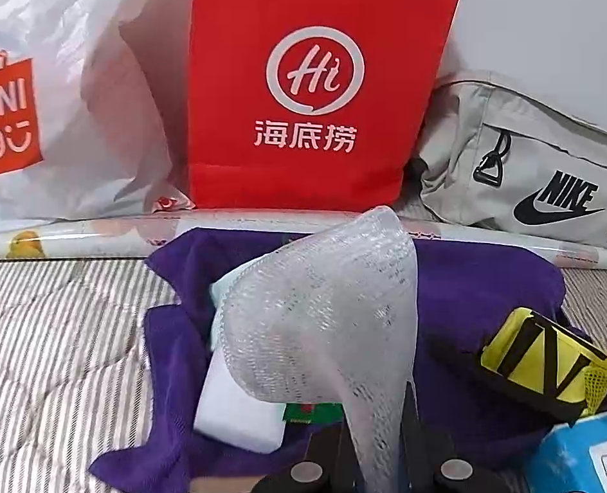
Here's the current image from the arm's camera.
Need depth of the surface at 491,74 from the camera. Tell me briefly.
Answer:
About 35 cm from the camera.
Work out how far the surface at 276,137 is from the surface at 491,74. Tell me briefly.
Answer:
About 23 cm.
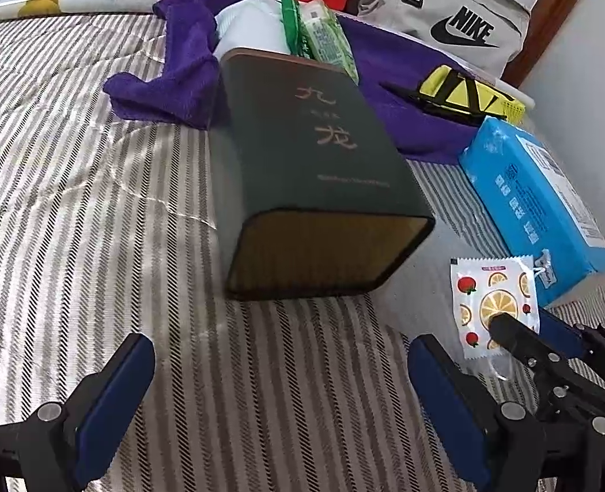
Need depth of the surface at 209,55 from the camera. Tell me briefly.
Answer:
About 19 cm from the camera.
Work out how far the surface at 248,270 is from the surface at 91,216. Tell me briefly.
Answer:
About 9 cm.
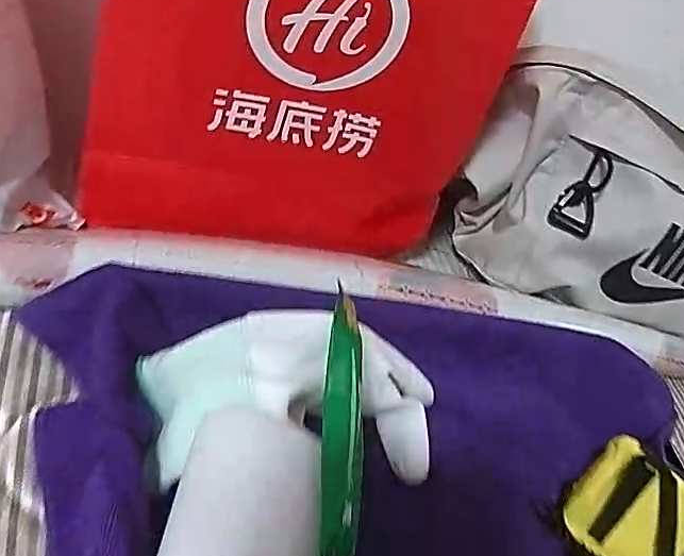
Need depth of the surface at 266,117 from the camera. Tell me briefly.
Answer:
About 36 cm from the camera.
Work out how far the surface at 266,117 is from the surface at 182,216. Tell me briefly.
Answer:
About 8 cm.
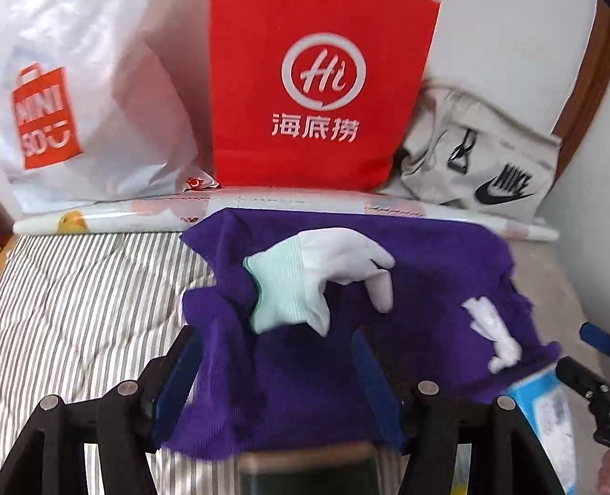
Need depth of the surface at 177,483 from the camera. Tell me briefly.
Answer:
About 14 cm from the camera.
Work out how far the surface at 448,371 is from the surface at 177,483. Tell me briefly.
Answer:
About 25 cm.
